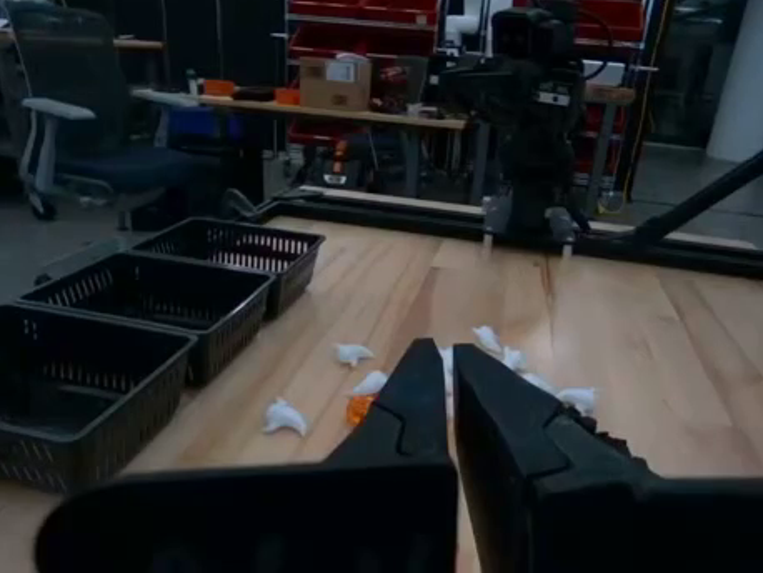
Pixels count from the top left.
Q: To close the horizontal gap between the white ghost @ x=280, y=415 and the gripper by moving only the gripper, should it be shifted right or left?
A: Left.
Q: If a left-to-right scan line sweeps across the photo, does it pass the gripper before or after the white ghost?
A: After.
